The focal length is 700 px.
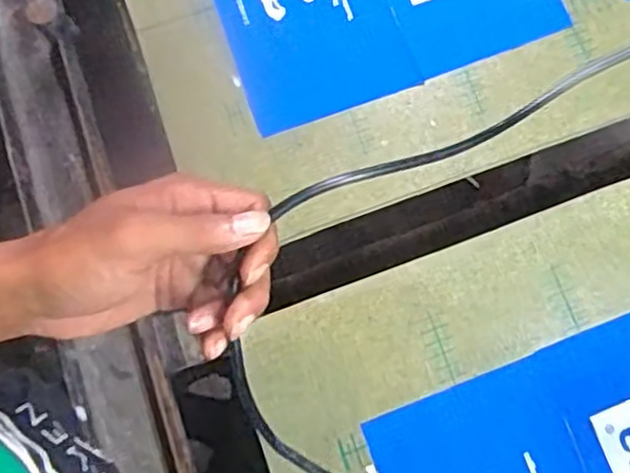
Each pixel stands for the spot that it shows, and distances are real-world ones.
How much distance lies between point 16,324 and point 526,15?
476 millimetres

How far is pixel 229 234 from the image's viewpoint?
337mm

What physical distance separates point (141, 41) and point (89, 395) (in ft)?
0.97

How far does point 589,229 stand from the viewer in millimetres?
573

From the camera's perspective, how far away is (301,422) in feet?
1.83

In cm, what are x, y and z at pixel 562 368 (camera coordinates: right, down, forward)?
(19.9, 10.3, 55.5)

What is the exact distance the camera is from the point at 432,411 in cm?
56.2

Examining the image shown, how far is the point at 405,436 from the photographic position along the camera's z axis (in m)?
0.56

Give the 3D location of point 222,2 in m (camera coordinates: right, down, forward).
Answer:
(-0.082, -0.214, 0.623)

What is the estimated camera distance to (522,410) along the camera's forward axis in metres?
0.56

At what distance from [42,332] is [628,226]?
451 mm

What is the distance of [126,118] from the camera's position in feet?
2.04

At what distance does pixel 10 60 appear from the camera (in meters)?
0.63

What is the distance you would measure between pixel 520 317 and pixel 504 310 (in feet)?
0.05

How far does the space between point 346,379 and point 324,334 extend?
0.04m

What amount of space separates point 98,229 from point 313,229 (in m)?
0.28

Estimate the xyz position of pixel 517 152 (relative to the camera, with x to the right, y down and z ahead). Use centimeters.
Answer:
(17.8, -7.5, 59.2)

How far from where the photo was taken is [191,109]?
1.981 feet
